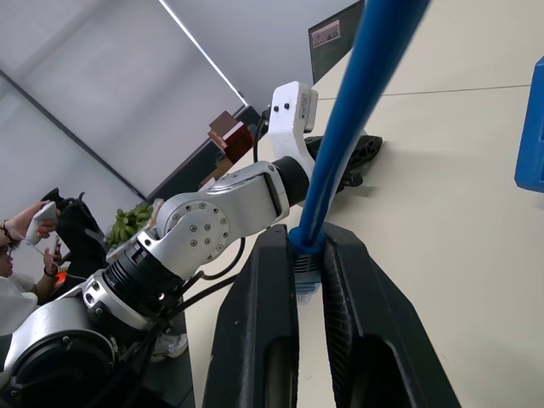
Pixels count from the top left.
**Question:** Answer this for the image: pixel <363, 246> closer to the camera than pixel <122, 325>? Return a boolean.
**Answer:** True

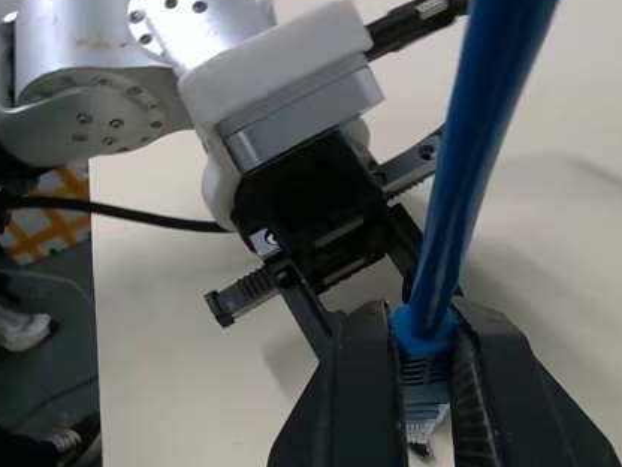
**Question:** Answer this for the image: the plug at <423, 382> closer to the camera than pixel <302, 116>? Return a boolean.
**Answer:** True

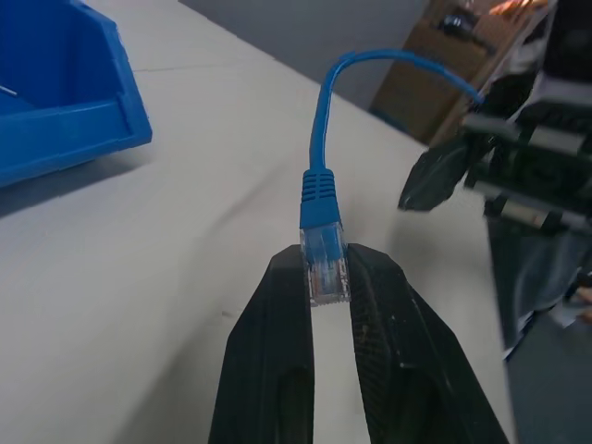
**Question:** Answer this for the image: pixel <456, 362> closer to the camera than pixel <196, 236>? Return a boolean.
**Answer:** True

